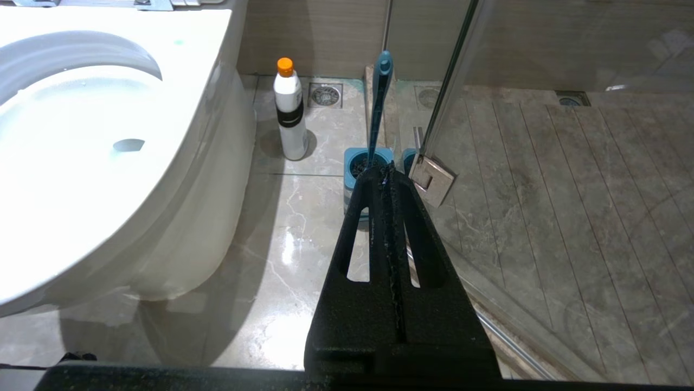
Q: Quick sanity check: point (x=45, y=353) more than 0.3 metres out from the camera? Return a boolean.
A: true
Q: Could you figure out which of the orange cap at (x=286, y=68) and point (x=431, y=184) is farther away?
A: orange cap at (x=286, y=68)
